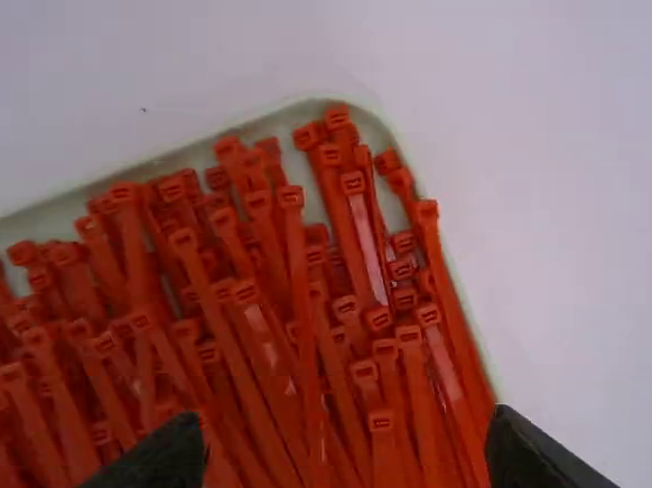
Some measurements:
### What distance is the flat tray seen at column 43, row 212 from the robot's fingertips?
About 14.6 centimeters.

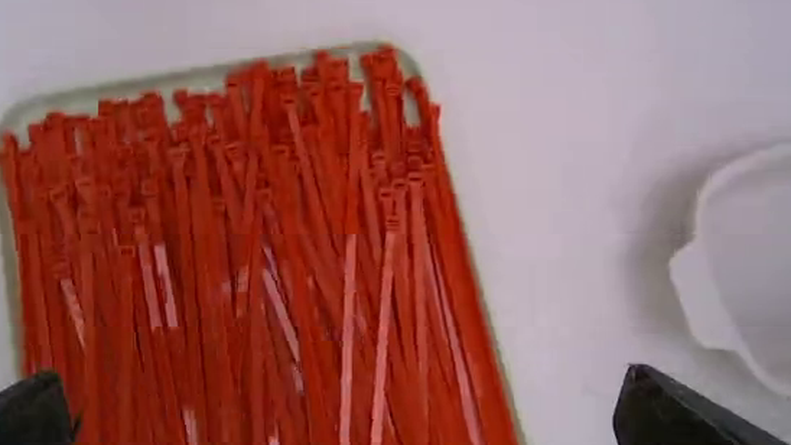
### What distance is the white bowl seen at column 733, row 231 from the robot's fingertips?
About 37.9 centimeters.

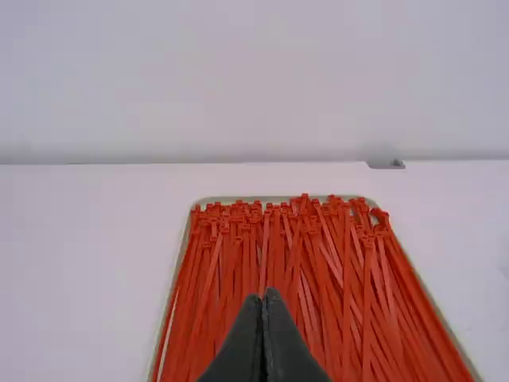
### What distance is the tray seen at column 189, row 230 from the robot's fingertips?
About 31.3 centimeters.

